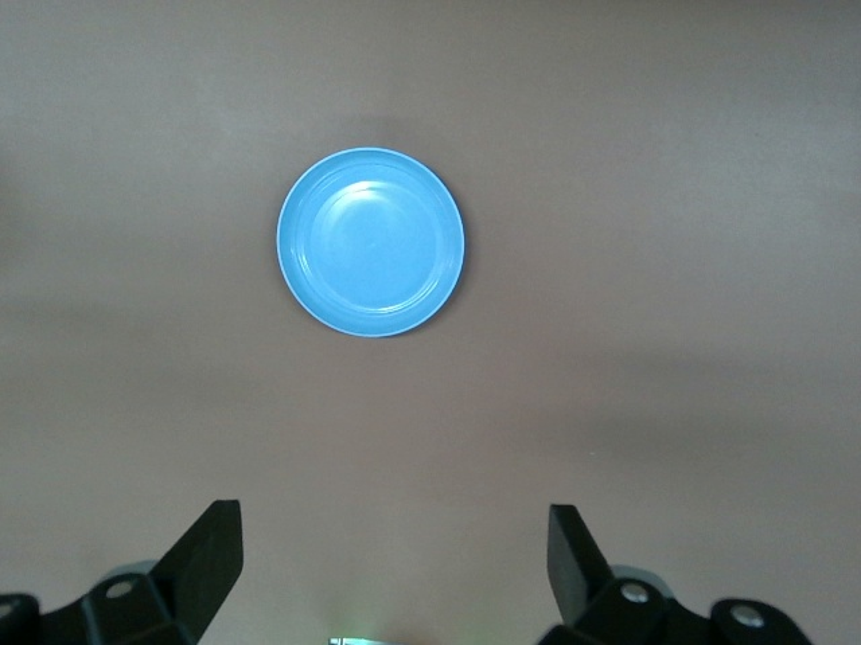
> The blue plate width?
Approximately 19.7 centimeters.
